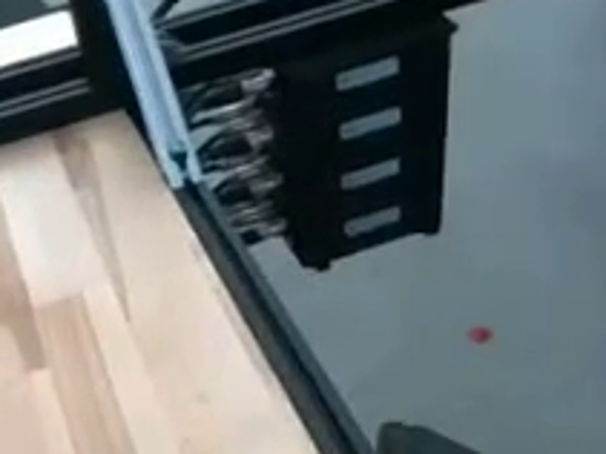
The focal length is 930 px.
How far away from the viewer does the point at (527, 308) sit, in centimetres? Answer in a sentence.
The camera is 174 cm from the point at (527, 308).
The point at (578, 225) and the point at (259, 205): which of them is farther from the lens? Tell me briefly.
the point at (578, 225)
Tell me if the point at (397, 228) is farther away than the point at (598, 369).
nope
Quick one: depth of the point at (595, 173), in centimetres? Answer in a sentence.
I'd estimate 203 cm.
What is the depth value of the point at (190, 308), in centimetres? Answer in a sentence.
I'd say 46 cm.
